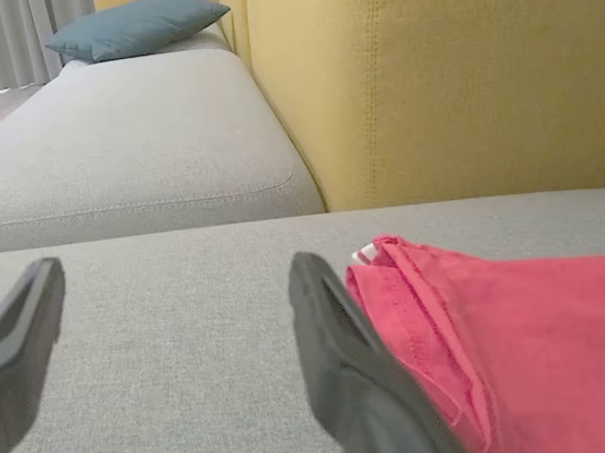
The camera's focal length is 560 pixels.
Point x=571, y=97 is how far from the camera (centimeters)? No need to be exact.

Along the camera's viewing axis, point x=571, y=97 is 59 centimeters out.

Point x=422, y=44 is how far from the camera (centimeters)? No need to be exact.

Along the camera's viewing axis, point x=422, y=44 is 55 centimeters out.

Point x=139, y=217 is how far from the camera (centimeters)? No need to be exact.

Along the camera's viewing axis, point x=139, y=217 is 62 centimeters out.

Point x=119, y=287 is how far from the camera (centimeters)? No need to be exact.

Along the camera's viewing axis, point x=119, y=287 is 36 centimeters out.

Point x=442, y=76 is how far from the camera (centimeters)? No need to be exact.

Along the camera's viewing axis, point x=442, y=76 is 56 centimeters out.

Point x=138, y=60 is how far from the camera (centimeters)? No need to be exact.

Along the camera's viewing axis, point x=138, y=60 is 147 centimeters out.

